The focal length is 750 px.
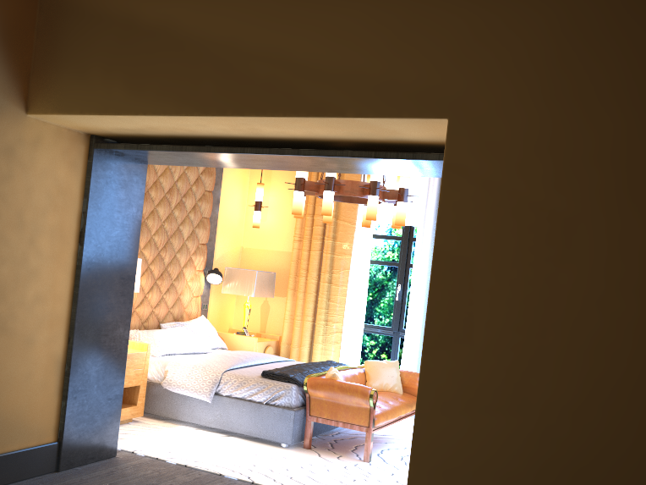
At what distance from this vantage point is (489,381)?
10.4 feet

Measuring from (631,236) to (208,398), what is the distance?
4.15 metres

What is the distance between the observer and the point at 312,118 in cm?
363

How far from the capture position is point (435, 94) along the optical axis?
3373 millimetres

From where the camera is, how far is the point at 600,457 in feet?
9.78

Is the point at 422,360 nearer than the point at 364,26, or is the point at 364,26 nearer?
the point at 422,360

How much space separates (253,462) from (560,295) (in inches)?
125

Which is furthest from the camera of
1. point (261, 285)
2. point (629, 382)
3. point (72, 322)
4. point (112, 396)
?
point (261, 285)

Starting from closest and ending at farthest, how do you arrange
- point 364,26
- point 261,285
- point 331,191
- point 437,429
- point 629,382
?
point 629,382 < point 437,429 < point 364,26 < point 331,191 < point 261,285

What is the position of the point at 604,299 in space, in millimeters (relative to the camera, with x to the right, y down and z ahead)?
(1115, 227, 3029)

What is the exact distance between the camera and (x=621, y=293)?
3.01 metres

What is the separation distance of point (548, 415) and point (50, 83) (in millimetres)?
3194

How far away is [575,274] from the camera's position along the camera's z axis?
10.1 ft

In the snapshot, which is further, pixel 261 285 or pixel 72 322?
pixel 261 285

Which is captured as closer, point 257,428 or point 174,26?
point 174,26

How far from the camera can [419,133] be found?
3714 millimetres

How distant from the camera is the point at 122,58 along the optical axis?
13.4ft

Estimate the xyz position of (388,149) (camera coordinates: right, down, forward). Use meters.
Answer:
(0.36, -0.52, 4.25)

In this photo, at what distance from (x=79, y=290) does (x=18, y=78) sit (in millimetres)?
1363

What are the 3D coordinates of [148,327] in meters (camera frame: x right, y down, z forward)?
(-1.75, 0.86, 7.42)

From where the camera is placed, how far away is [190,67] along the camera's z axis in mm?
3900

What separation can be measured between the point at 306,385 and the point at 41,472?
7.49 feet

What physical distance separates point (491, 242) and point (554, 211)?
28 cm
